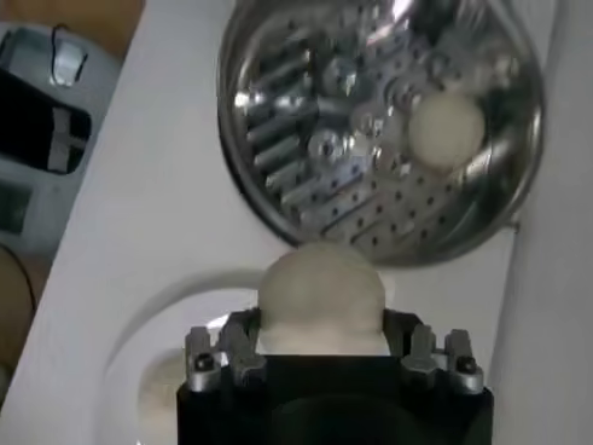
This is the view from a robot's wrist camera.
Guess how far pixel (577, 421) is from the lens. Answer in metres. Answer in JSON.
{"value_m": 0.44}
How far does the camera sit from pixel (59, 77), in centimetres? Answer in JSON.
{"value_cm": 105}
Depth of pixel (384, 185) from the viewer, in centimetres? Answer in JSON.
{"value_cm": 41}
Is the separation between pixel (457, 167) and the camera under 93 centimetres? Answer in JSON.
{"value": true}
